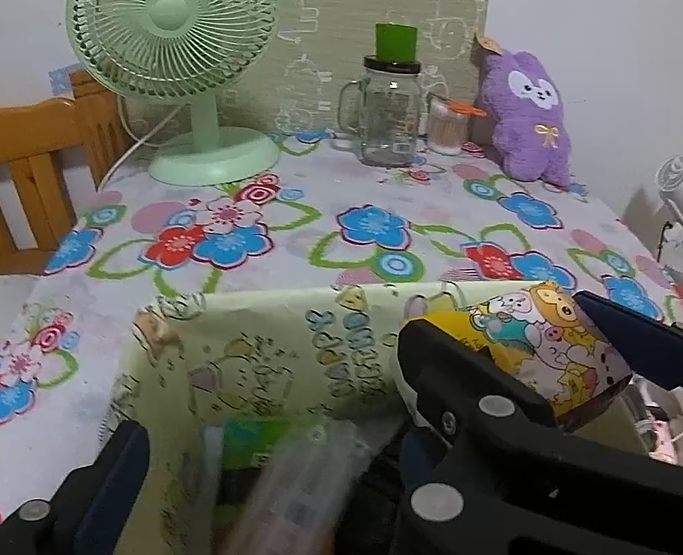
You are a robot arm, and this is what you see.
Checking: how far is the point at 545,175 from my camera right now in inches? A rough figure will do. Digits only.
22
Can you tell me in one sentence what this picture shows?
A black gripper holds a colorful cartoon-printed item over a pale yellow patterned container on a floral tablecloth, with a green fan, a glass jar and a purple plush toy behind it.
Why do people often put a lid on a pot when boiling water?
To heat it faster
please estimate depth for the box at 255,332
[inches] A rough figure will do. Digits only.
7
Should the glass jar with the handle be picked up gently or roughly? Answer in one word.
Gently
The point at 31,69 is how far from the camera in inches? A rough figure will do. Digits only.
18
